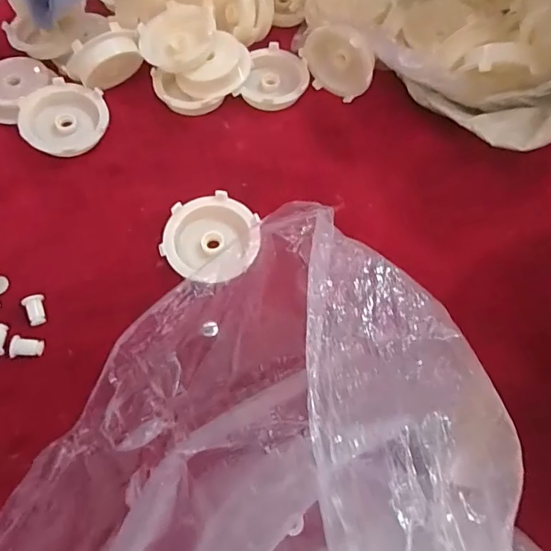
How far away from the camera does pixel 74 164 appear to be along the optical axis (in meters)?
0.331

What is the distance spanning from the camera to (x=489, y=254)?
0.319 m

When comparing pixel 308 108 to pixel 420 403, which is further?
pixel 308 108

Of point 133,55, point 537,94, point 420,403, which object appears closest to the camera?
point 420,403

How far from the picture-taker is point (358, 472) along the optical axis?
0.160 m

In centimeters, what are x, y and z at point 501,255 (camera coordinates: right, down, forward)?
(14.9, -1.5, 31.8)

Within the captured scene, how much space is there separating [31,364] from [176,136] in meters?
0.176

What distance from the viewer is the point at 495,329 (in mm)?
299

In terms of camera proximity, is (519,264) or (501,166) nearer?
(519,264)

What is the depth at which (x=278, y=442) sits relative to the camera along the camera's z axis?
0.170 metres

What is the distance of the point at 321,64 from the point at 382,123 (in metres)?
0.067

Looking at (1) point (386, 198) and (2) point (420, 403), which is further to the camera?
(1) point (386, 198)

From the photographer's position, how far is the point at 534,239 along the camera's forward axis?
12.63 inches

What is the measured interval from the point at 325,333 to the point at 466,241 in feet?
0.636

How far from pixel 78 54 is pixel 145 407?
243 millimetres

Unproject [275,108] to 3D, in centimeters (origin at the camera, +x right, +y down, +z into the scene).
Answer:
(0.0, -13.1, 35.7)

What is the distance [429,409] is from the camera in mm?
165

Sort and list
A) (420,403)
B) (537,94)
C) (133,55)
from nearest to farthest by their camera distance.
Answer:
1. (420,403)
2. (537,94)
3. (133,55)

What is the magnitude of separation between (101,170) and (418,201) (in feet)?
0.735

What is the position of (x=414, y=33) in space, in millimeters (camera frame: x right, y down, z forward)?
(110, -192, 354)

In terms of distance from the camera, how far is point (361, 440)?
16.1cm

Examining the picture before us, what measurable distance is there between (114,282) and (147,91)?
6.09 inches

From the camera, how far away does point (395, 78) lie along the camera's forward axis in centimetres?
37.0
